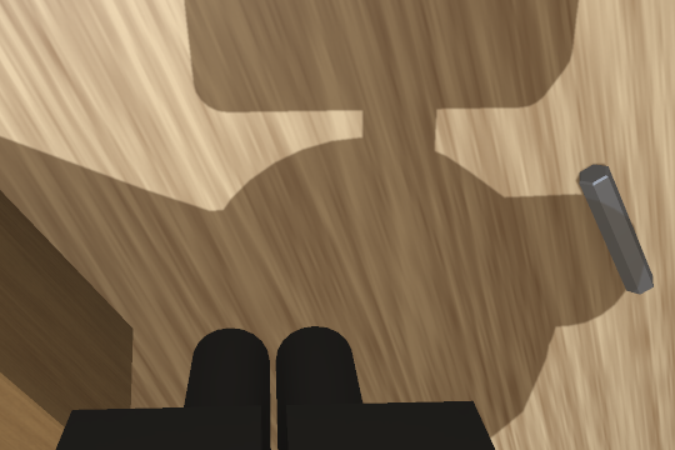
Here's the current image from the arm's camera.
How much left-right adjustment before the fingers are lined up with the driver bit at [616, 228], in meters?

0.094 m right

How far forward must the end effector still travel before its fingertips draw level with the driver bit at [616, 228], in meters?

0.087 m

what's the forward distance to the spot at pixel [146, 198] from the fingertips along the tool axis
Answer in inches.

3.0 in

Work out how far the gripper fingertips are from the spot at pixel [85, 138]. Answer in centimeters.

8.5 cm

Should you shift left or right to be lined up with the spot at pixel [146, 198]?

left

